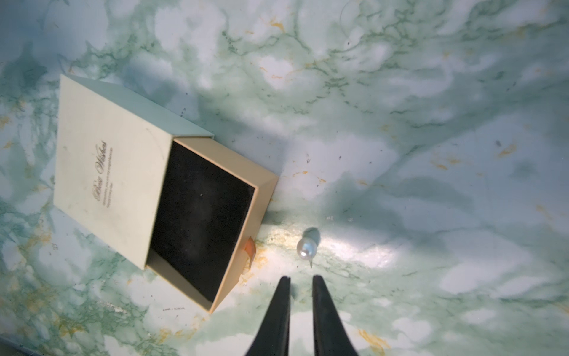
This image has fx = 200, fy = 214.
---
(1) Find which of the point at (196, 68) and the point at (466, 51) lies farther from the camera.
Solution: The point at (196, 68).
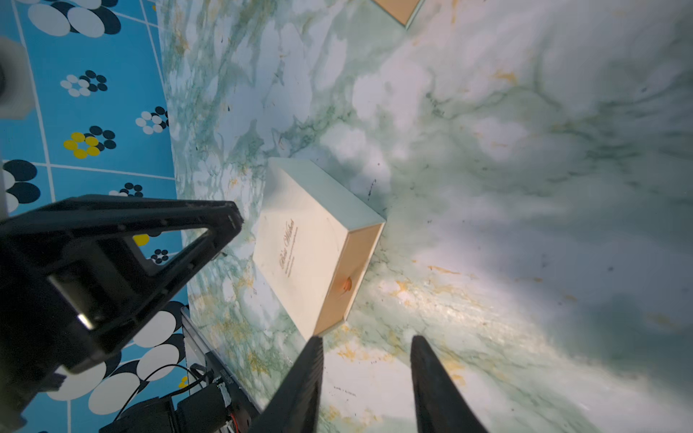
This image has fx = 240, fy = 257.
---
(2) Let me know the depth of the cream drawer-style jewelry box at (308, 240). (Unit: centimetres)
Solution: 15.7cm.
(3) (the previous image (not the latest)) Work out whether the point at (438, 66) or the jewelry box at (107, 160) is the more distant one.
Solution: The jewelry box at (107, 160).
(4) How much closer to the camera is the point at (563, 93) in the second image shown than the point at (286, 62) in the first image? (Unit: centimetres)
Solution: 2.7cm.
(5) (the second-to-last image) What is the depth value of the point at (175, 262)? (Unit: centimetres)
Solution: 13.6cm.
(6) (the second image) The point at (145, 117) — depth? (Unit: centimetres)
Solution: 53.7cm.
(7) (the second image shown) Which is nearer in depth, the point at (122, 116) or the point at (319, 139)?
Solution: The point at (319, 139).
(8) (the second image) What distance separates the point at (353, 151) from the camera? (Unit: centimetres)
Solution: 17.2cm.
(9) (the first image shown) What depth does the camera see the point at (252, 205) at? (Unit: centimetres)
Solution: 10.6cm.
